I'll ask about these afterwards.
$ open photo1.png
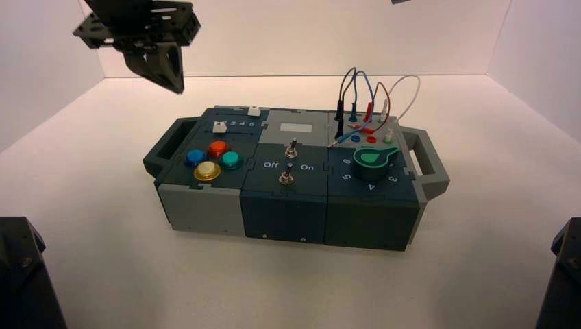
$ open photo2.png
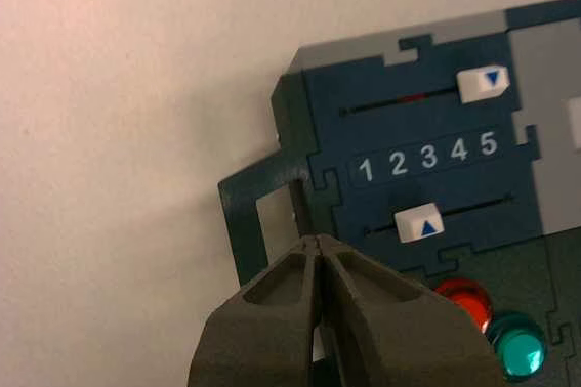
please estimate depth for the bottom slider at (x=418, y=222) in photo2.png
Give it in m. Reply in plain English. The photo places the bottom slider at (x=418, y=222) in photo2.png at a depth of 0.195 m.
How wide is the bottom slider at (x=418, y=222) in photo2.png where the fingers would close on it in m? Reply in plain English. The span of the bottom slider at (x=418, y=222) in photo2.png from edge to edge is 0.014 m.
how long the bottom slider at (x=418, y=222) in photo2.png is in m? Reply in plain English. The span of the bottom slider at (x=418, y=222) in photo2.png along its longest direction is 0.020 m.
